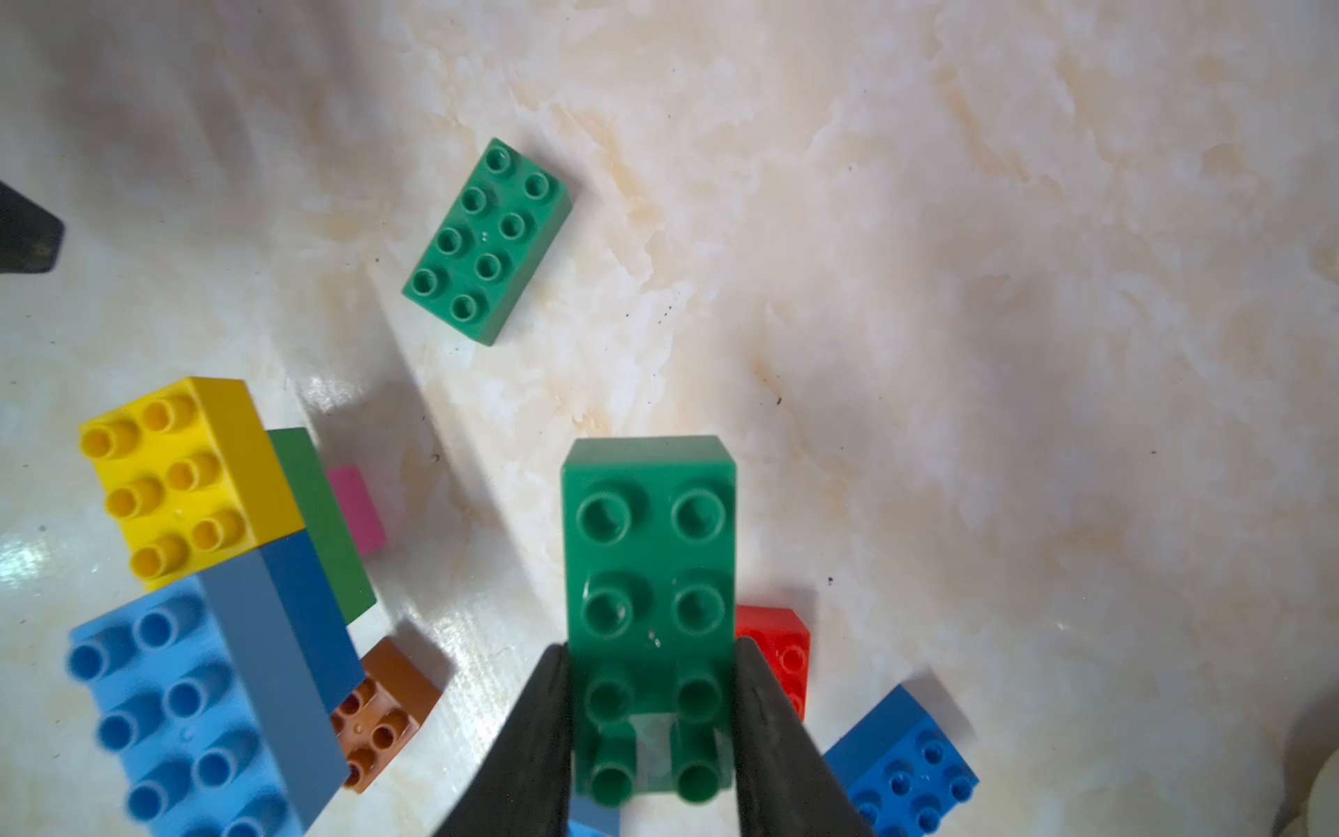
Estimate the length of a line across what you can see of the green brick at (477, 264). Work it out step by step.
Physical size: about 6.2 cm
Opposite edges: (444, 321), (536, 165)
Size in pixels = sqrt((536 - 444)^2 + (321 - 165)^2) = 181 px
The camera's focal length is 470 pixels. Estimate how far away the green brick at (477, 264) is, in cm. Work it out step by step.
Distance from the camera = focal length * physical size / size in pixels = 470 * 6.2 / 181 = 16.1 cm
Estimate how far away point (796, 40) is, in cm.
19.8
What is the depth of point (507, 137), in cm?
19.0
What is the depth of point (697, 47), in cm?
19.5
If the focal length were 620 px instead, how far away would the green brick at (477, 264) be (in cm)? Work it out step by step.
Distance from the camera = focal length * physical size / size in pixels = 620 * 6.2 / 181 = 21.2 cm
